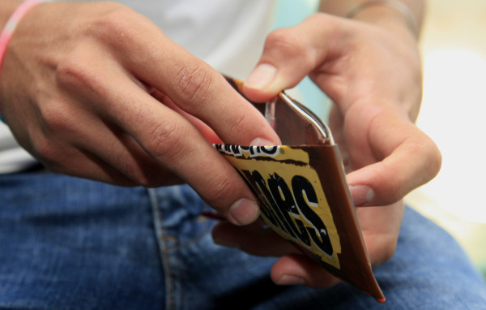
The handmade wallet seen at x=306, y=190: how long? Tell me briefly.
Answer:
Somewhere around 4.1 in.
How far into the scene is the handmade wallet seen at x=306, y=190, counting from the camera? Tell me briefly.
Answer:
Roughly 10.0 in.
